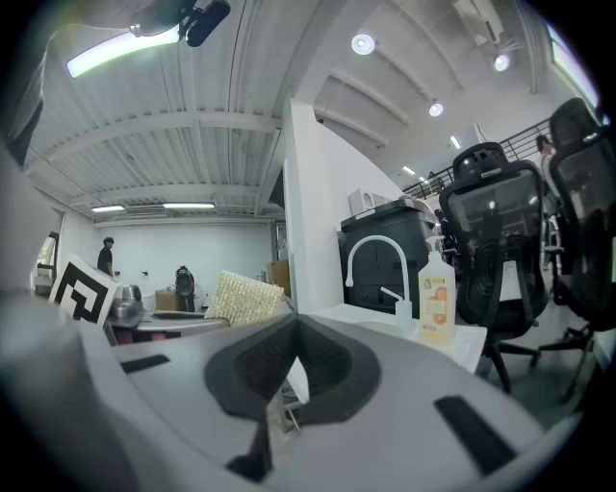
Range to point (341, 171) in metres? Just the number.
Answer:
2.18
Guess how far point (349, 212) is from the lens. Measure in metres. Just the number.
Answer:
2.04
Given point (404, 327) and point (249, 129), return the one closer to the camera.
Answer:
point (404, 327)
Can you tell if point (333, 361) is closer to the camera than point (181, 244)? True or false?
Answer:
true
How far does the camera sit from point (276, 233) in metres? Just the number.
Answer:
2.74
